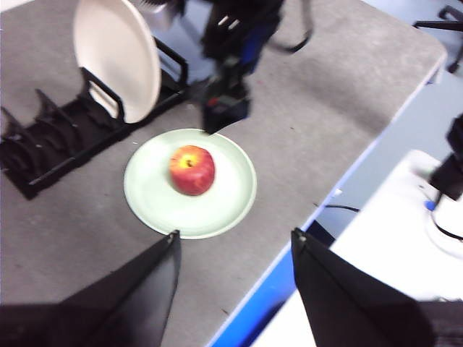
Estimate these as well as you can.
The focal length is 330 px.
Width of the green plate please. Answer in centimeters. 20.1
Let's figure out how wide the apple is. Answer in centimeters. 6.6
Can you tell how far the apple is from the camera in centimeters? 48.0
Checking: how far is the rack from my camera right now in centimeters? 52.8
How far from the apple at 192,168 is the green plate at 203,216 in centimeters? 7.7
